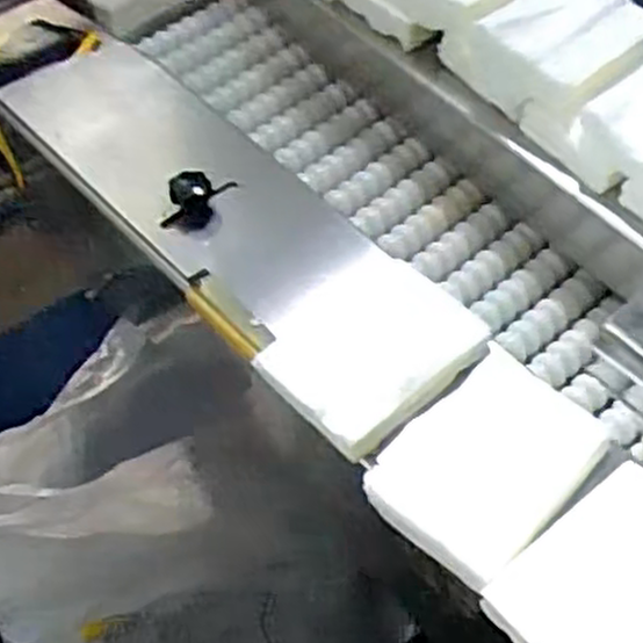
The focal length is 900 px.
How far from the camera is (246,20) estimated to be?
29.22 inches

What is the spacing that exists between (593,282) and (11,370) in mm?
848

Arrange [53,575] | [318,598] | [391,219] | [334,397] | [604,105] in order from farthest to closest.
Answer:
[318,598]
[53,575]
[391,219]
[604,105]
[334,397]

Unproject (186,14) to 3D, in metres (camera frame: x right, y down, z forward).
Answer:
(-0.104, -0.240, 0.766)

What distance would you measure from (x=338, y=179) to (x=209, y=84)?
0.469 ft

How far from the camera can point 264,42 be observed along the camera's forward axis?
2.375 feet

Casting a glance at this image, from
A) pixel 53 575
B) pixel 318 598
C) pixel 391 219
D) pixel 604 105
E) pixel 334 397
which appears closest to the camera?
pixel 334 397

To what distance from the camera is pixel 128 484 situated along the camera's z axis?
2.196ft

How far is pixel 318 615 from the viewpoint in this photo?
0.86 m

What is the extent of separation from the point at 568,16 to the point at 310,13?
0.20 meters

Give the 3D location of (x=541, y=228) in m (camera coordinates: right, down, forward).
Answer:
(0.144, -0.061, 0.588)

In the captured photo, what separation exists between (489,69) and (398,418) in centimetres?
24.8

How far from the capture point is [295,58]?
712mm

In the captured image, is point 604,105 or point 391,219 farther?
point 391,219

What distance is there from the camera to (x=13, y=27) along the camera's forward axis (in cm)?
70.5

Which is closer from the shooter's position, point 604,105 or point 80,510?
point 604,105

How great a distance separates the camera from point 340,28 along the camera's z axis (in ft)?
2.16

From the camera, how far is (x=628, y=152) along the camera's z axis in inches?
19.42

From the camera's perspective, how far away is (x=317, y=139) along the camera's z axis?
0.66 meters

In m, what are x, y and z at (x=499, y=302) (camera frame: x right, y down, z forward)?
(0.112, -0.012, 0.561)

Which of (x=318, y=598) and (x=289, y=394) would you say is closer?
(x=289, y=394)

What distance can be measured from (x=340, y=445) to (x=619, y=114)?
0.805 feet

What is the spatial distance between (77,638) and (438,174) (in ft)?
1.73
